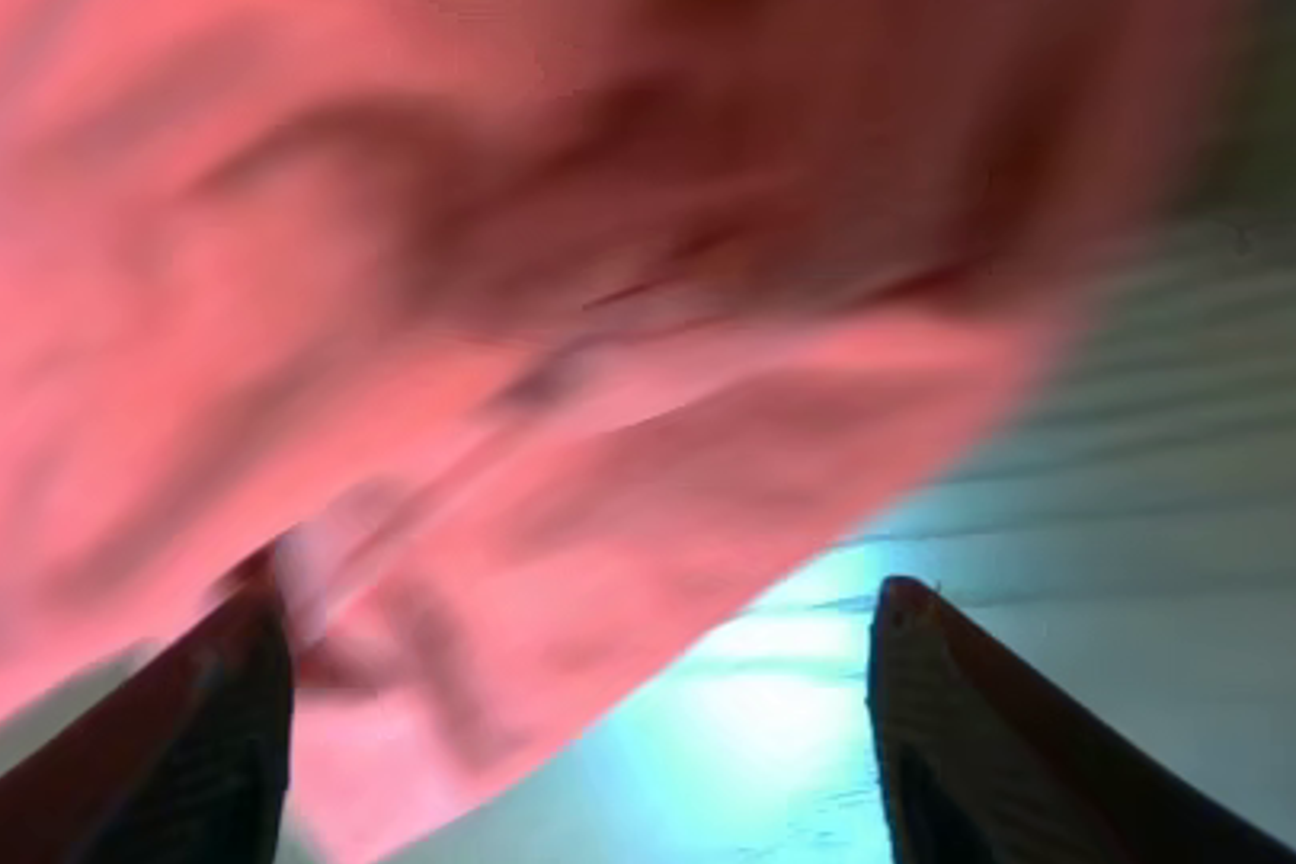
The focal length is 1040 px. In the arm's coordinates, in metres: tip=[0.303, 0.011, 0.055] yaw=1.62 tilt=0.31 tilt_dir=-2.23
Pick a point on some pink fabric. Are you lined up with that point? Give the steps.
Pink fabric: pixel (209, 72)
Spot straight below the gripper: (679, 418)
Offset right in the picture ≈ -0.077 m
Offset up in the picture ≈ 0.052 m
Picture right, in the arm's axes = (cos(yaw), sin(yaw)) = (cos(1.62), sin(1.62)) = (-0.049, 0.999)
Picture up, in the arm's axes = (-sin(yaw), cos(yaw)) = (-0.999, -0.049)
Move = offset right * picture right + offset up * picture up = -0.077 * (-0.049, 0.999) + 0.052 * (-0.999, -0.049) = (-0.048, -0.079) m
New position = tip + move = (0.303, 0.011) + (-0.048, -0.079) = (0.255, -0.068) m
Distance to move = sqrt((-0.048)^2 + (-0.079)^2) = 0.092 m
Lined up (within 0.02 m)? 0.092 >= 0.02, so no
